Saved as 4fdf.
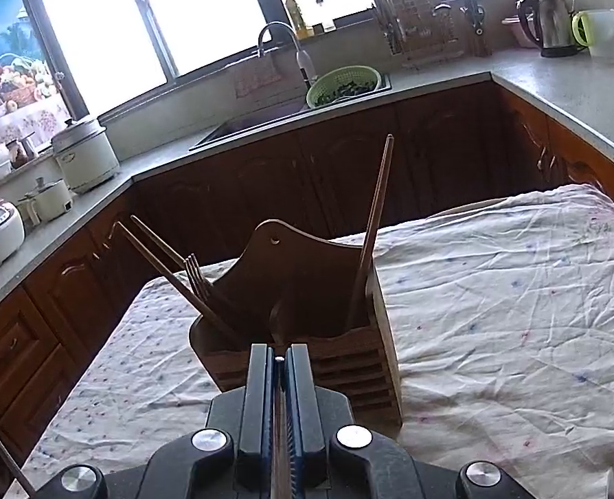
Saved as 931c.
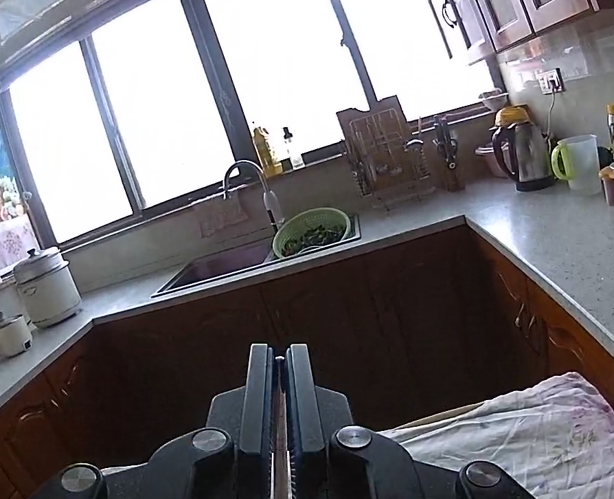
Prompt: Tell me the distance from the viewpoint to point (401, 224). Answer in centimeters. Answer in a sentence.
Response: Point (401, 224) sits 136.1 cm from the camera.

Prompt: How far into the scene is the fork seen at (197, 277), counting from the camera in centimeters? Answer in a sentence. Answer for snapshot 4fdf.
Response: The distance between the camera and the fork seen at (197, 277) comes out to 33.7 cm.

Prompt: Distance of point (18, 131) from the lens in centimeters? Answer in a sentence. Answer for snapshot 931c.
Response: The depth of point (18, 131) is 202.8 cm.

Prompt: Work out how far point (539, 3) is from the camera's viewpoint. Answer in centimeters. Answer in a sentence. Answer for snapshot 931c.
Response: Along the camera's viewing axis, point (539, 3) is 77.4 cm out.

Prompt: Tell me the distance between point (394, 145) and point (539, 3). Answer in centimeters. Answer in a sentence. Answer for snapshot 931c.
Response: The distance of point (394, 145) from point (539, 3) is about 85.9 cm.

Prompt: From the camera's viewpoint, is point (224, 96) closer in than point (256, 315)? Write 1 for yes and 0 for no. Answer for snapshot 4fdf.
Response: 0

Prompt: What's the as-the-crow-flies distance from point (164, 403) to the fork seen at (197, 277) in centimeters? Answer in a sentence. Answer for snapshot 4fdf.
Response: The segment joining point (164, 403) and the fork seen at (197, 277) has a length of 20.1 cm.

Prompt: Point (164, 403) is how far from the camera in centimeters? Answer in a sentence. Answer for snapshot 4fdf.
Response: The distance from the camera to point (164, 403) is 44.4 cm.

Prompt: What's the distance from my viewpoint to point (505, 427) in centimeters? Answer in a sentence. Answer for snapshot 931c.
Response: From the look of it, point (505, 427) is 45.9 cm from the camera.

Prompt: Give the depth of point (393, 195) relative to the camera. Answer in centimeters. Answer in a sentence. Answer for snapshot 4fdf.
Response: From the look of it, point (393, 195) is 145.1 cm from the camera.

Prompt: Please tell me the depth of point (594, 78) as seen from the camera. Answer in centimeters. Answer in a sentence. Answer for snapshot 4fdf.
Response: Point (594, 78) appears at a camera distance of 82.3 cm.

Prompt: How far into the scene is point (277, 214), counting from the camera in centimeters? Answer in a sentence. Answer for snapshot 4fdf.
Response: Point (277, 214) appears at a camera distance of 156.3 cm.

